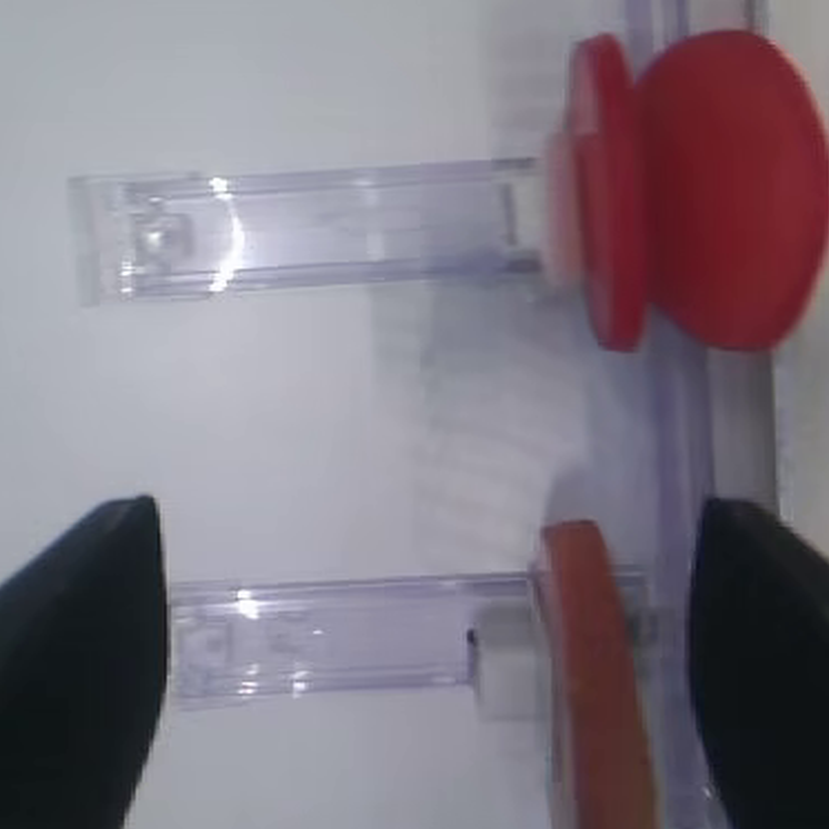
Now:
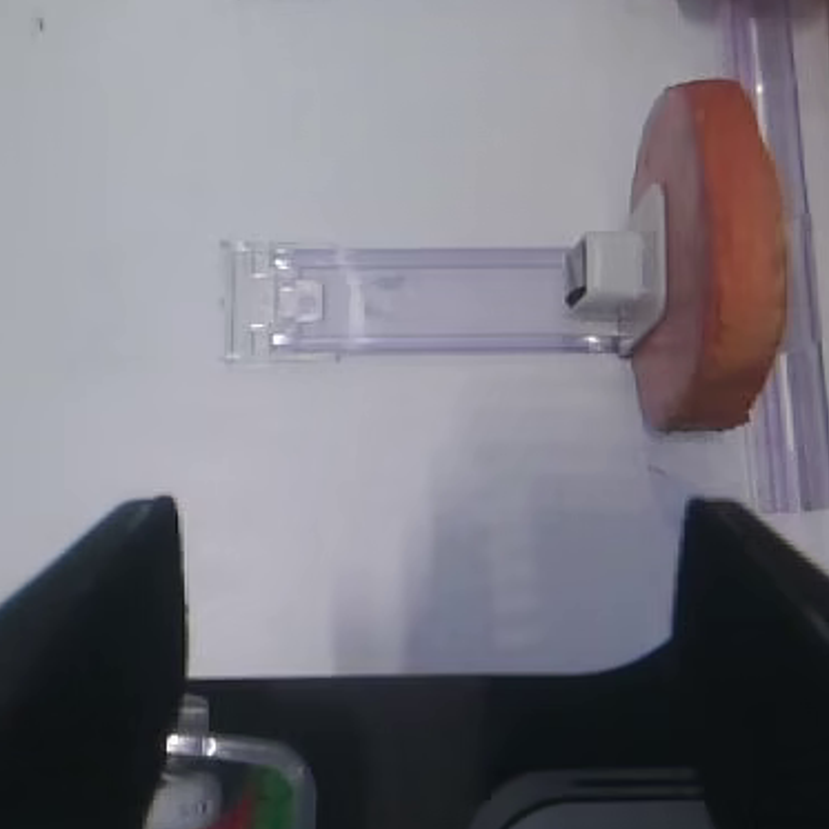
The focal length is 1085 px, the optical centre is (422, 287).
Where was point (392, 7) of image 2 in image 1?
[272, 320]
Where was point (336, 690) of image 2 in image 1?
out of view
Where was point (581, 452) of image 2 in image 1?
[487, 784]
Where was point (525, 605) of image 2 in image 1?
out of view
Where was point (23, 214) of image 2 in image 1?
out of view
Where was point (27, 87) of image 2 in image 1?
out of view
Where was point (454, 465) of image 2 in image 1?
[362, 802]
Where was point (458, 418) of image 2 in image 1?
[365, 757]
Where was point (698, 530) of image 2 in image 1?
on the gripper
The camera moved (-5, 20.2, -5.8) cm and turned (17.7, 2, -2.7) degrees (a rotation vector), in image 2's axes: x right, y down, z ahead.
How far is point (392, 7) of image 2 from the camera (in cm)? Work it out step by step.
In image 1: (272, 320)
Lens distortion: small
Corrected for the turn = (272, 320) rotated by (-17.7, -2, 2.7) degrees = (213, 662)
Shift in y = 662 − 7 = 655 px
Pixels from centre = 662 − 287 = 375 px
Depth = (focal length × move down − pixels from centre × move ahead) ÷ shift = (1085 × 20.2 − 375 × (-5.8)) ÷ 655 = (21917 − (-2175)) ÷ 655 = 24092 ÷ 655 = 36.8 cm
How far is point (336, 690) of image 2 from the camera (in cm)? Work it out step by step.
In image 1: out of view, so can't triangulate
Depth by eye ≈ 32.2 cm
